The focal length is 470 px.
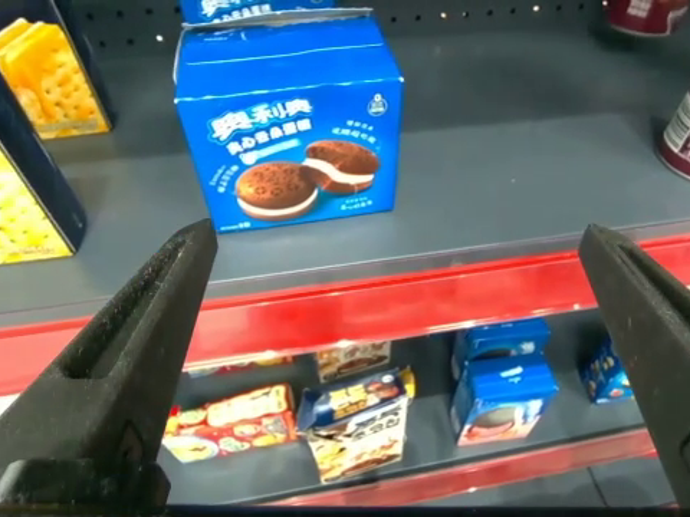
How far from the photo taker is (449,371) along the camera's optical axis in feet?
2.176

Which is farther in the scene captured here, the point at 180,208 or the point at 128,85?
the point at 128,85

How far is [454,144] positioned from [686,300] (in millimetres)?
266

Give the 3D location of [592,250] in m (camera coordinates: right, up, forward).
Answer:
(0.062, 0.002, 0.114)

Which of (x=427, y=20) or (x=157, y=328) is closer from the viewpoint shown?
(x=157, y=328)

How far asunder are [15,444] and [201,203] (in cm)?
25.2

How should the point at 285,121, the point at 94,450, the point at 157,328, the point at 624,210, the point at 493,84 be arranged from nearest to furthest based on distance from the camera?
1. the point at 94,450
2. the point at 157,328
3. the point at 285,121
4. the point at 624,210
5. the point at 493,84

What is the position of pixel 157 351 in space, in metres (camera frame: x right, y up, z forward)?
(-0.036, -0.018, 0.090)

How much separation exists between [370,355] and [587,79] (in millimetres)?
401

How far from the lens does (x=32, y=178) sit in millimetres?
244

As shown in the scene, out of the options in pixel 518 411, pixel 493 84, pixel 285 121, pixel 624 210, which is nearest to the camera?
pixel 285 121

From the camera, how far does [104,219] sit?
0.300 meters

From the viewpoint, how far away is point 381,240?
0.911ft

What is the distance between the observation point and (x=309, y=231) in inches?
11.20

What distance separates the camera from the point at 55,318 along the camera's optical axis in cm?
25.3

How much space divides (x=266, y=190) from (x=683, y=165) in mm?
277

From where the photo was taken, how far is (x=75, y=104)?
0.343m

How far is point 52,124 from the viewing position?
0.350 meters

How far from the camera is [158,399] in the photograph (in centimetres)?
9.1

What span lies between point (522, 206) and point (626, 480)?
0.893m

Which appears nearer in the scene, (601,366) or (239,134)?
(239,134)

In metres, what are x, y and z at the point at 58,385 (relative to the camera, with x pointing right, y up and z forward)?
(-0.046, -0.020, 0.076)

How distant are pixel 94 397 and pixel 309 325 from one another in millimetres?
198
